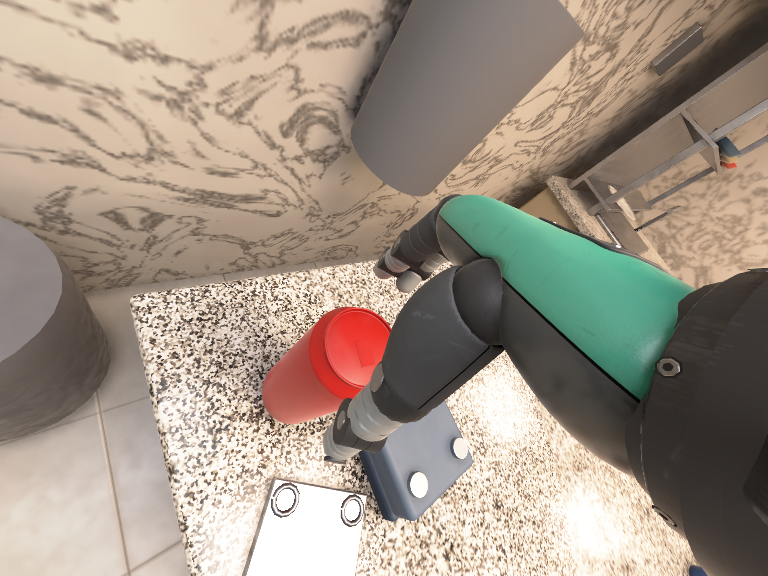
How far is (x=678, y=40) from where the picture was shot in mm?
1131

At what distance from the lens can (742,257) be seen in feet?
8.85

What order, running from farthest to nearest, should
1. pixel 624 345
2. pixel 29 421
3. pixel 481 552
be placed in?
pixel 29 421 → pixel 481 552 → pixel 624 345

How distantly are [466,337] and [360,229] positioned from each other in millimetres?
1410

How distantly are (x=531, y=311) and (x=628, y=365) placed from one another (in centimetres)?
2.3

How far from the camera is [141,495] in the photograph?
87.1 cm

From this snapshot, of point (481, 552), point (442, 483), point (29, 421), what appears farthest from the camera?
point (29, 421)

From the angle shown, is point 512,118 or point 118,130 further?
point 512,118

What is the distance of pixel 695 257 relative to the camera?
292.2cm

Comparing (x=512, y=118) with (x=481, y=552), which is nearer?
(x=481, y=552)

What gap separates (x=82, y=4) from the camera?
434 millimetres

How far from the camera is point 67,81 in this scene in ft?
1.65

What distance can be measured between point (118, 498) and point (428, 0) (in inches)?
57.44

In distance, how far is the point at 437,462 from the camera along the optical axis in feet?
1.32

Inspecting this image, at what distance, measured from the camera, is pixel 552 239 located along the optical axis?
0.09m

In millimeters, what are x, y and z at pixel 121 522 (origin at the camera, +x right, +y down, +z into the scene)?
(-749, 669, 828)

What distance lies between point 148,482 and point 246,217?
0.89 meters

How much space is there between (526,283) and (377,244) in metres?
1.67

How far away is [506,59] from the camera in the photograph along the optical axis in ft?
1.73

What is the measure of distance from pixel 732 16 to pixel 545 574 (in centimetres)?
203.5

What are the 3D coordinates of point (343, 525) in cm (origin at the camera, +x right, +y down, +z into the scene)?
(-5.1, 29.8, 36.4)

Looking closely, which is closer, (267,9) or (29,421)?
(267,9)

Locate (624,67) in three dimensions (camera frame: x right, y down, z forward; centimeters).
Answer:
(96.1, -88.1, 116.0)
